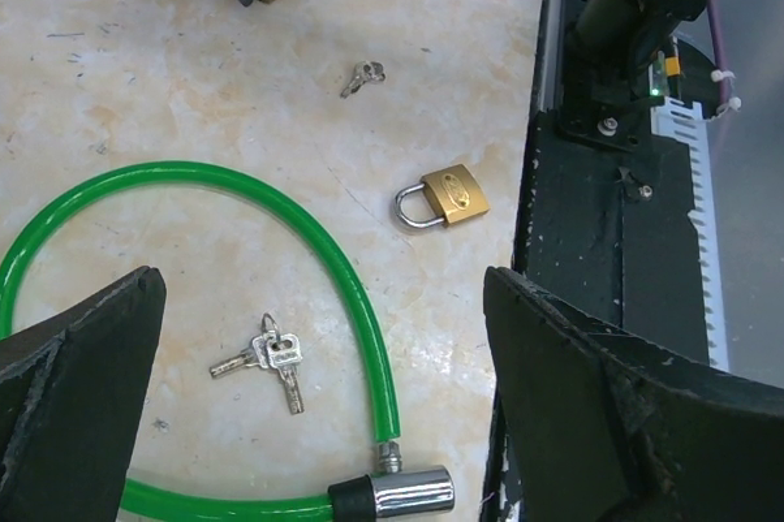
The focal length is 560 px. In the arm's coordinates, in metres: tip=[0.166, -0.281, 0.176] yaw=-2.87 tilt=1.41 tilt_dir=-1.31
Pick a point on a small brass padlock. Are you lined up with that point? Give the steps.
Small brass padlock: pixel (449, 189)
Going straight down, the gripper lands at: (300, 410)
Error right in the picture ≈ 0.091 m
Error up in the picture ≈ 0.134 m
Picture right, in the arm's axes = (cos(yaw), sin(yaw)) = (cos(-2.87), sin(-2.87)) = (-0.963, -0.268)
Picture up, in the arm's axes = (-sin(yaw), cos(yaw)) = (0.268, -0.963)
Move = error right × picture right + error up × picture up = 0.091 × (-0.963, -0.268) + 0.134 × (0.268, -0.963) = (-0.052, -0.153) m
Goal = tip + move = (0.166, -0.281) + (-0.052, -0.153) = (0.114, -0.434) m
Distance to move = √((-0.052)² + (-0.153)²) = 0.162 m
Lined up (within 0.02 m)? 0.162 ≥ 0.02, so no
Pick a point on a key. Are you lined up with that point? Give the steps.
Key: pixel (369, 73)
Going straight down, the gripper lands at: (300, 410)
Error right in the picture ≈ 0.045 m
Error up in the picture ≈ 0.233 m
Picture right, in the arm's axes = (cos(yaw), sin(yaw)) = (cos(-2.87), sin(-2.87)) = (-0.963, -0.268)
Picture up, in the arm's axes = (-sin(yaw), cos(yaw)) = (0.268, -0.963)
Move = error right × picture right + error up × picture up = 0.045 × (-0.963, -0.268) + 0.233 × (0.268, -0.963) = (0.019, -0.236) m
Goal = tip + move = (0.166, -0.281) + (0.019, -0.236) = (0.185, -0.517) m
Distance to move = √(0.019² + (-0.236)²) = 0.237 m
Lined up (within 0.02 m)? 0.237 ≥ 0.02, so no
